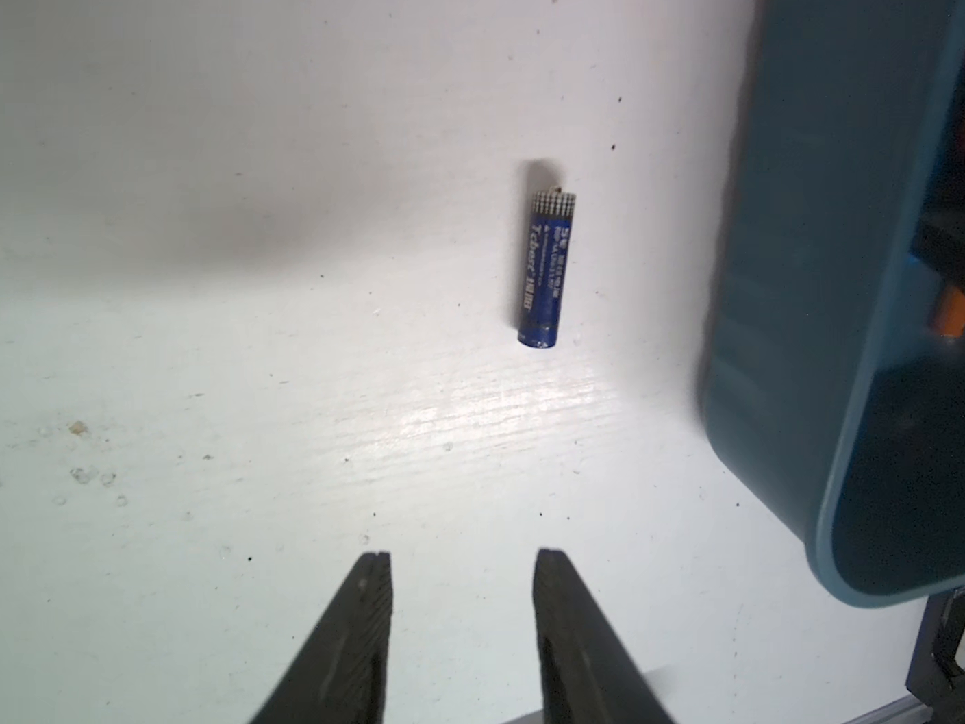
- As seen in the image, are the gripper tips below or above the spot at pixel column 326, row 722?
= Above.
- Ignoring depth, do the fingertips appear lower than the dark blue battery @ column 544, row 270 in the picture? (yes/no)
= Yes.
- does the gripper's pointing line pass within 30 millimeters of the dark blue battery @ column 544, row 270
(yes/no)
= No.
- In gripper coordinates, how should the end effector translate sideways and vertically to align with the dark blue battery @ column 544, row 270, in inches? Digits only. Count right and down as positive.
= [0.9, -1.4]
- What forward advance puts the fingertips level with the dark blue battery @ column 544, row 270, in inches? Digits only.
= 2.8
